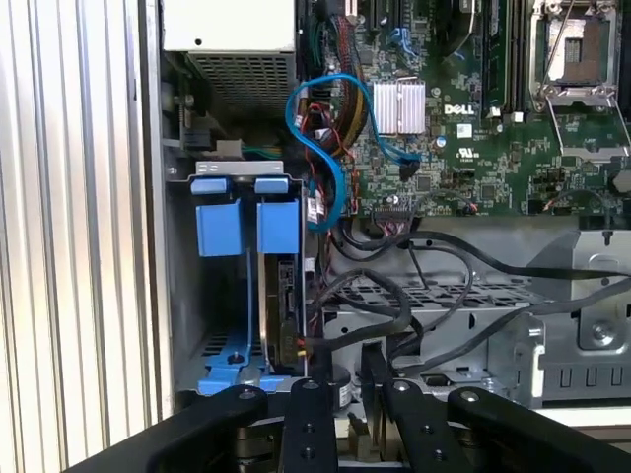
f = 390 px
how much further is pixel [590, 189] than pixel [471, 447] from the cam
a. 0.140 metres b. 0.256 metres c. 0.077 metres
b. 0.256 metres
how much further is pixel [542, 49] than pixel [299, 290] from the cam
a. 0.239 metres b. 0.463 metres c. 0.895 metres d. 0.124 metres
d. 0.124 metres
how much further is pixel [345, 258] than pixel [305, 457] from the cam
a. 0.166 metres b. 0.275 metres
b. 0.275 metres
How far is pixel [299, 290] located from pixel [471, 447]?
a. 0.128 metres b. 0.084 metres c. 0.036 metres d. 0.054 metres
a. 0.128 metres
Estimate the distance between the camera and pixel [601, 314].
a. 0.147 metres b. 0.275 metres
b. 0.275 metres
How far is pixel [542, 49] located from pixel [601, 314]?
a. 0.328 metres b. 0.475 metres c. 0.227 metres
c. 0.227 metres
